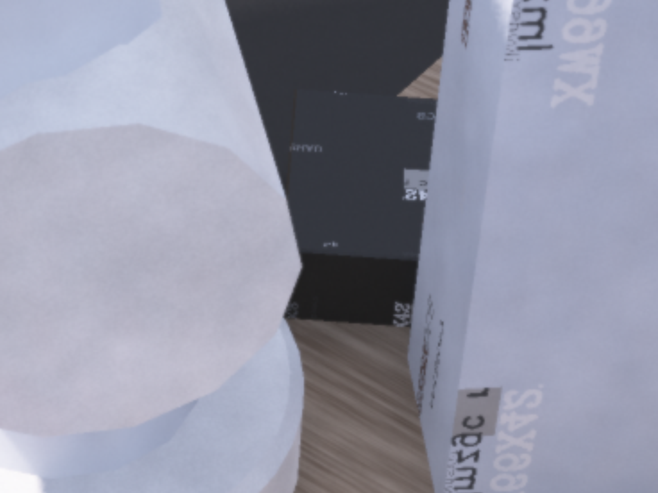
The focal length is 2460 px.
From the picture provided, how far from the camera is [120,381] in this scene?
1.925ft

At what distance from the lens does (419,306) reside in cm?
69.2

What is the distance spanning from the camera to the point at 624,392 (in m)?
0.65

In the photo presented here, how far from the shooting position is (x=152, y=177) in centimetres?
54.3

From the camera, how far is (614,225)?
60.3cm

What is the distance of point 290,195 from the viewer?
722 mm

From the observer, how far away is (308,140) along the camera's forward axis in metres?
0.74
